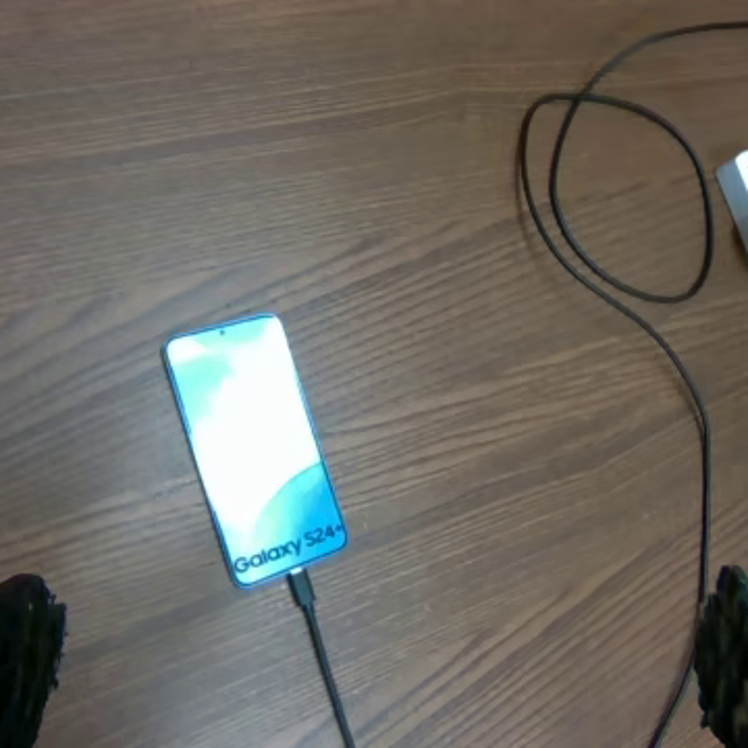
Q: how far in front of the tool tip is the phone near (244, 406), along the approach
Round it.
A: ~0.30 m
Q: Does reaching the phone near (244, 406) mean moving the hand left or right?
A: Left
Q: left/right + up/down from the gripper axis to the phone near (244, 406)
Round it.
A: Left by 0.09 m, down by 0.13 m
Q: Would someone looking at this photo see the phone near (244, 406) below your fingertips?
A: No
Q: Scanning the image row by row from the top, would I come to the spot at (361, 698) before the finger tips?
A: No
